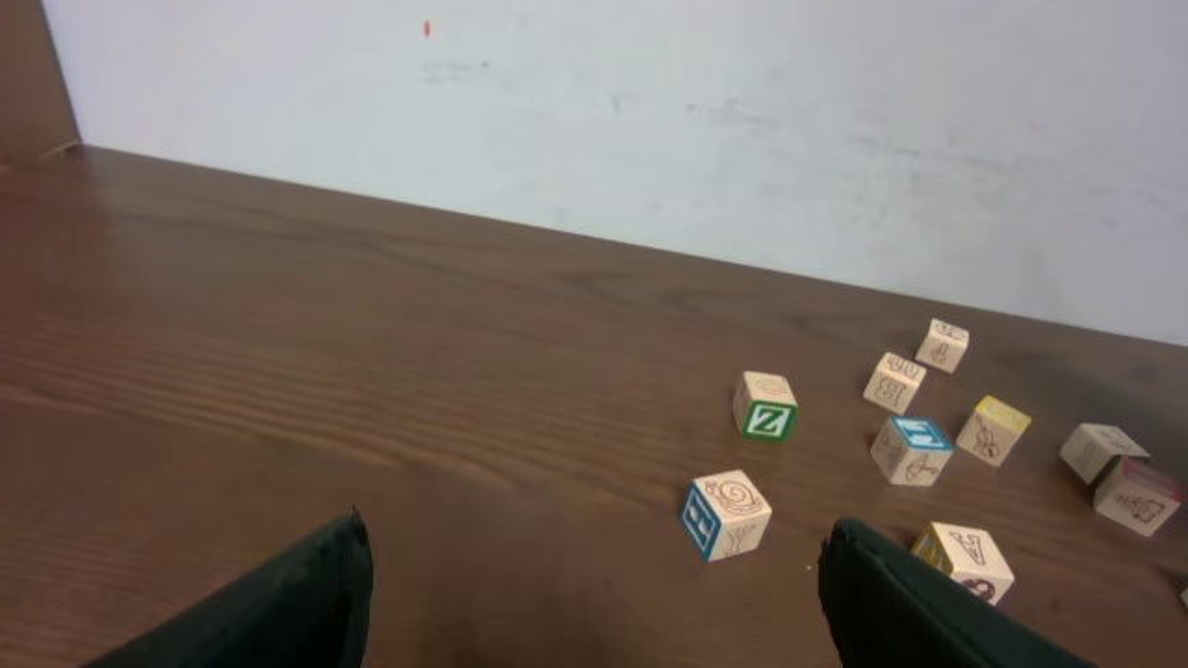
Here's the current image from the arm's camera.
Query: How about the animal block at (765,399), does it exceed 6.6 centimetres across? Answer yes or no.
Result: No
Query: Taking depth into account, what's the distance between the ball block at (897,379) and the blue-faced cube at (914,448) (centimetres)? Answer in a sentence.
Result: The blue-faced cube at (914,448) lies at a distance from the ball block at (897,379) of about 8.2 centimetres.
